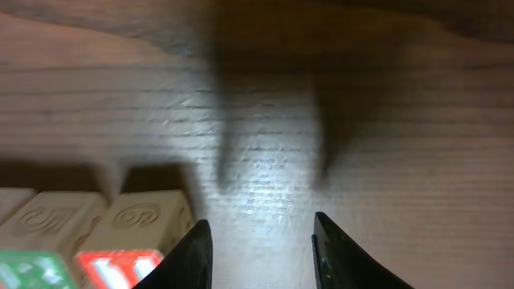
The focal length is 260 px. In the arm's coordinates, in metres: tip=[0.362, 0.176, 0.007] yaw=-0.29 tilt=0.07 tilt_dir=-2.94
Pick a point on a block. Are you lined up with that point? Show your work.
Block: pixel (145, 224)
Going straight down, the gripper lands at: (256, 206)
Gap right in the image ≈ -0.040 m
Gap up in the image ≈ 0.004 m
Image right, in the arm's axes = (cos(yaw), sin(yaw)) = (cos(-0.29), sin(-0.29)) = (0.958, -0.286)
Image up, in the arm's axes = (-sin(yaw), cos(yaw)) = (0.286, 0.958)
Move = gap right × image right + gap up × image up = -0.040 × (0.958, -0.286) + 0.004 × (0.286, 0.958) = (-0.037, 0.015) m
New position = tip + move = (0.362, 0.176) + (-0.037, 0.015) = (0.325, 0.191) m
Distance to move = √((-0.037)² + 0.015²) = 0.040 m
Lined up (within 0.02 m)? 0.040 ≥ 0.02, so no
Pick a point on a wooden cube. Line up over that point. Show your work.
Wooden cube: pixel (14, 197)
Going straight down, the gripper lands at: (256, 206)
Gap right in the image ≈ -0.104 m
Gap up in the image ≈ 0.002 m
Image right, in the arm's axes = (cos(yaw), sin(yaw)) = (cos(-0.29), sin(-0.29)) = (0.958, -0.286)
Image up, in the arm's axes = (-sin(yaw), cos(yaw)) = (0.286, 0.958)
Move = gap right × image right + gap up × image up = -0.104 × (0.958, -0.286) + 0.002 × (0.286, 0.958) = (-0.099, 0.032) m
New position = tip + move = (0.362, 0.176) + (-0.099, 0.032) = (0.263, 0.208) m
Distance to move = √((-0.099)² + 0.032²) = 0.104 m
Lined up already (within 0.02 m)? 0.104 ≥ 0.02, so no
